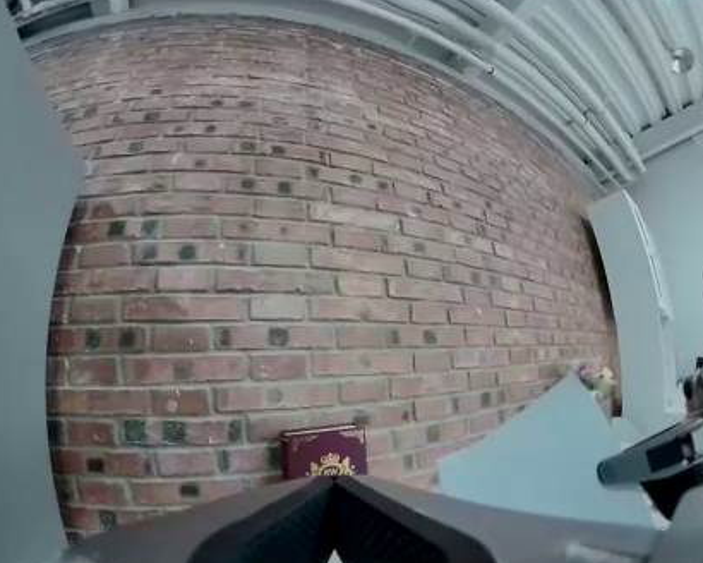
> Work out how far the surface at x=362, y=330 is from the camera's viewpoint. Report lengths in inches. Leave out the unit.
21.5
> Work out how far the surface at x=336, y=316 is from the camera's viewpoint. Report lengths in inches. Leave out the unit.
21.0
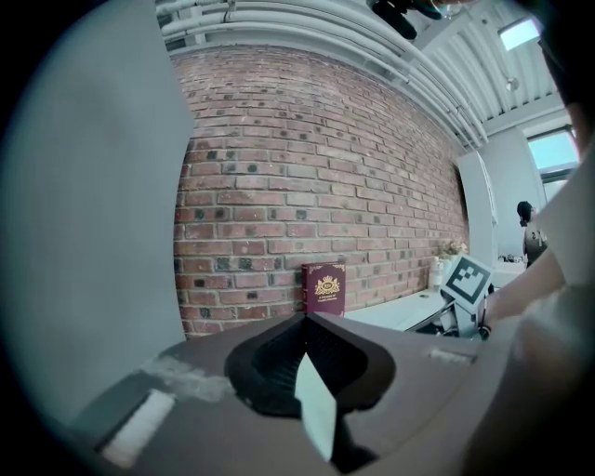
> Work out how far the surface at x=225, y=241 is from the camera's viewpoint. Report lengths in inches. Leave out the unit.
17.4
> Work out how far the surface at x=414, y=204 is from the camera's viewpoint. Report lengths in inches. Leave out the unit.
26.5
